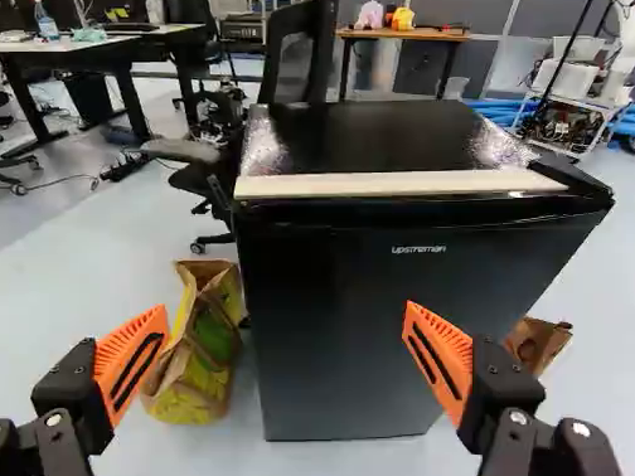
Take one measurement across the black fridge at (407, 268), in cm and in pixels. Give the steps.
Real span ≈ 44.5 cm
Edge pixels: (242, 273), (565, 264)
Apparent span = sqrt((565 - 242)^2 + (273 - 264)^2) = 323 px
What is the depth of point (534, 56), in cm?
248.8
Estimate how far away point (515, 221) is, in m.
0.363
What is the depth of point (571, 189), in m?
0.364
